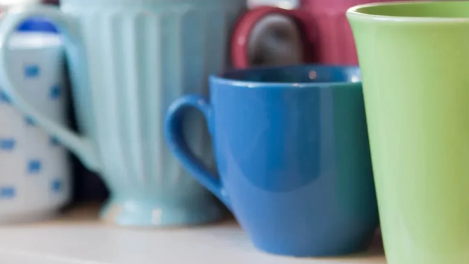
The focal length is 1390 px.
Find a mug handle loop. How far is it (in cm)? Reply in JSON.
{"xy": [74, 69], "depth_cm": 67.7}
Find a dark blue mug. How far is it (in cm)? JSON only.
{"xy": [287, 156], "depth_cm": 60.1}
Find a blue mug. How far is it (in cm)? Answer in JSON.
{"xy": [135, 79], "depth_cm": 65.4}
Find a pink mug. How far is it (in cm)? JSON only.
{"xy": [331, 11], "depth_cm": 65.6}
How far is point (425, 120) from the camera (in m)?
0.552
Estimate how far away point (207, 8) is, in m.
0.655
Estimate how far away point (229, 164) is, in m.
0.619
